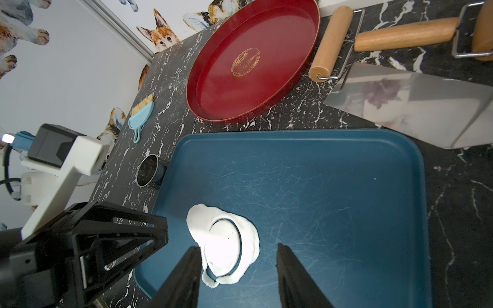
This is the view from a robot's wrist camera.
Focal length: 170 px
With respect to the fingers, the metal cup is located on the left.
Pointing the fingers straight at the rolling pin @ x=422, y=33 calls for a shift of 21 centimetres to the right and 12 centimetres up.
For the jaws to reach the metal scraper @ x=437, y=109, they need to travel 21 centimetres to the right, 5 centimetres up and 12 centimetres forward.
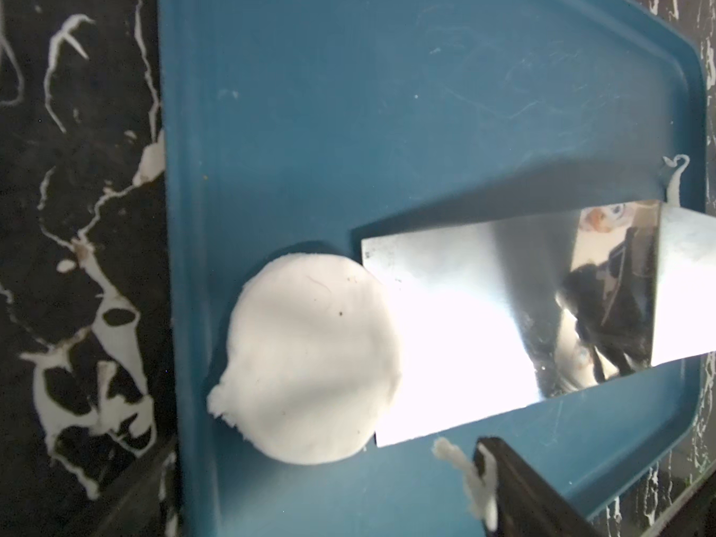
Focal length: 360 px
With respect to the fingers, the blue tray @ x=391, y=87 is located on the right.
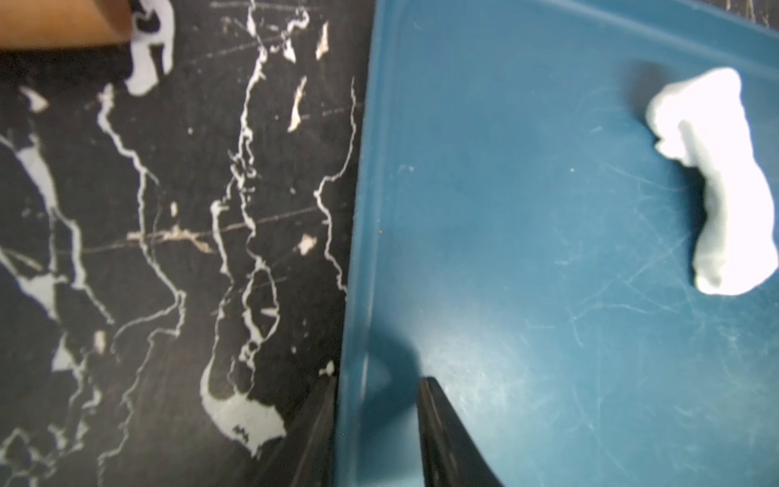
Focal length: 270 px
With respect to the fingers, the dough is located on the right.
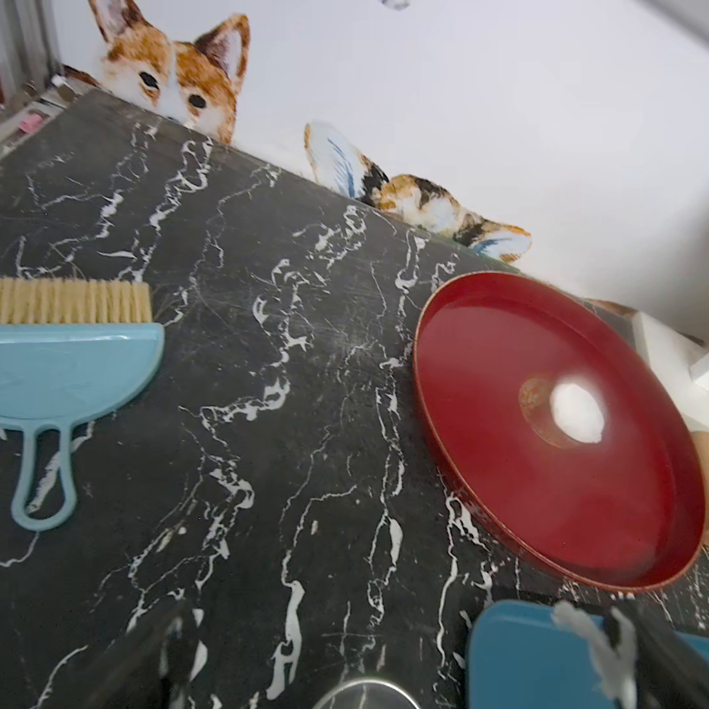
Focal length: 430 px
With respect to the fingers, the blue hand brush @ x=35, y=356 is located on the left.
